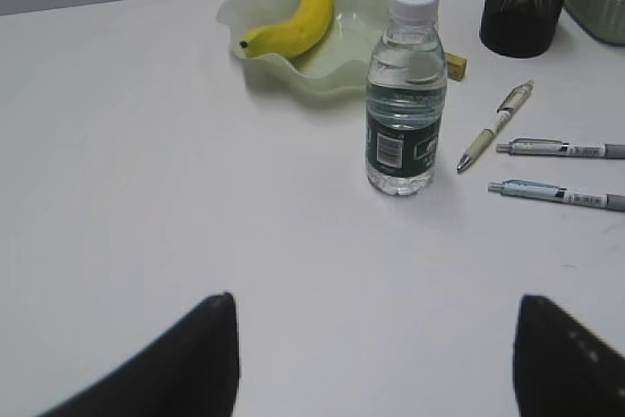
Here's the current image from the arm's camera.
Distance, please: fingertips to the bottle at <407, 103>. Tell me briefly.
Estimated at 11.2 in.
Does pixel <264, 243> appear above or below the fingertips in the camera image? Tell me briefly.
Pixel <264, 243> appears above the fingertips in the camera image.
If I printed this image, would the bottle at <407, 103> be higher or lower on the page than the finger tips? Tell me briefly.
The bottle at <407, 103> is higher in the image.
